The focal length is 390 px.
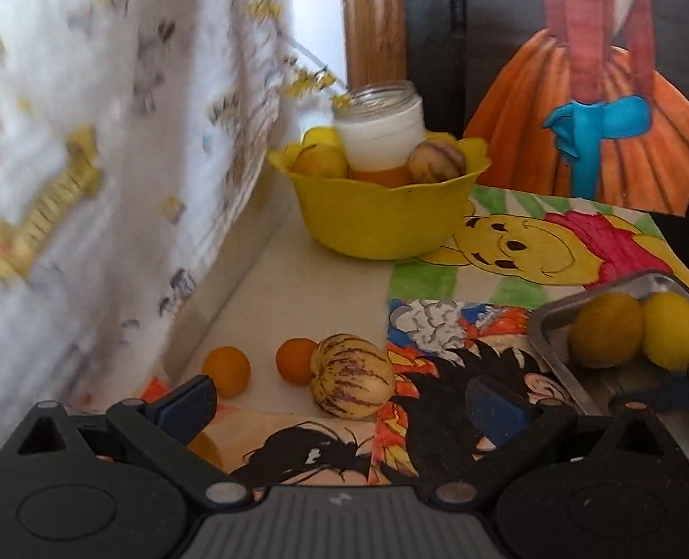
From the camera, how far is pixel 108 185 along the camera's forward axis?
14.1 cm

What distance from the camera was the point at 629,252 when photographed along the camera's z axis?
391 millimetres

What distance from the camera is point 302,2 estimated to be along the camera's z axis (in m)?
0.410

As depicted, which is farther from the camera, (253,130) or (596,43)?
(596,43)

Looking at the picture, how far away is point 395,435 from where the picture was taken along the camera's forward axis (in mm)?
225

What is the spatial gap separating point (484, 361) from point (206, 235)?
21.7cm

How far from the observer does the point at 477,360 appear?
27.5 centimetres

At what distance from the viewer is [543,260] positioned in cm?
38.3

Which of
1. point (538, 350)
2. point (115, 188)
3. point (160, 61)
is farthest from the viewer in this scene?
point (538, 350)

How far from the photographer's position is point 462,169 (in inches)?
12.11

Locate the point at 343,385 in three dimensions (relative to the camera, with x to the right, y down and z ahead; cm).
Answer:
(-0.1, 5.9, 21.2)

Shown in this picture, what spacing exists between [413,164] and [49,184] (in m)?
0.267

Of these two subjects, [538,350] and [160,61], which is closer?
[160,61]

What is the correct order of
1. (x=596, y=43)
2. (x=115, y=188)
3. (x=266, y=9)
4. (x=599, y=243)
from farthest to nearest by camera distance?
(x=596, y=43) → (x=599, y=243) → (x=266, y=9) → (x=115, y=188)

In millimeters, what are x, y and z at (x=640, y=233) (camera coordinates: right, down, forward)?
(403, -64, 422)

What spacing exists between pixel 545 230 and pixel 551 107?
35.7cm

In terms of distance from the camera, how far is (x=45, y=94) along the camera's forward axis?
9.3 cm

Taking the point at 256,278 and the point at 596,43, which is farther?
the point at 596,43

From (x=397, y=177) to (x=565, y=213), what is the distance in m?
0.276

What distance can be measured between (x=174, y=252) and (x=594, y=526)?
0.241 meters

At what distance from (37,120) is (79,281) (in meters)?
0.065

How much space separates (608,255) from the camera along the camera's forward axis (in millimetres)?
387

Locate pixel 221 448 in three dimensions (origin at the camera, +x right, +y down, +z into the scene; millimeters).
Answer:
(-77, 106, 221)
